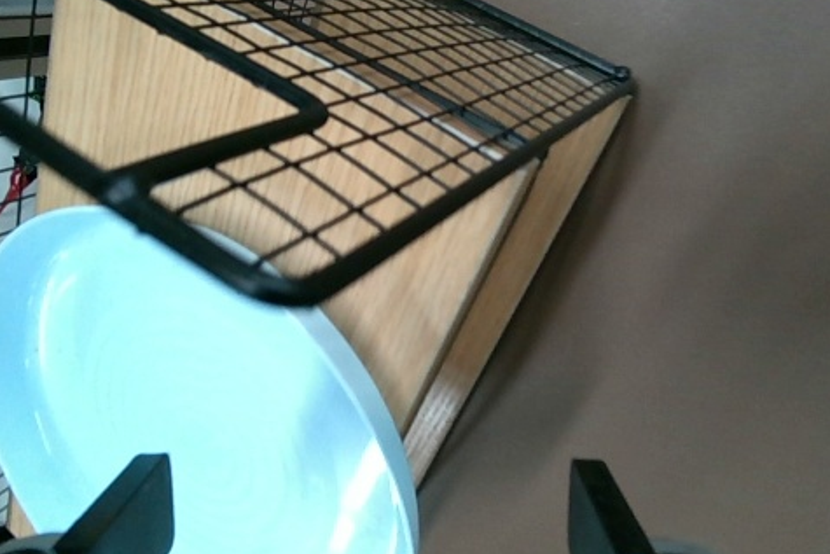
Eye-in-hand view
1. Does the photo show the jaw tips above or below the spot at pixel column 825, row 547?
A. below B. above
B. above
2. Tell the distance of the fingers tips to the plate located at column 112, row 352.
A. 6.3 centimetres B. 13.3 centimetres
B. 13.3 centimetres
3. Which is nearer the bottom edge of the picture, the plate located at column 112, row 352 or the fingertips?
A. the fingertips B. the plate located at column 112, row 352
A. the fingertips
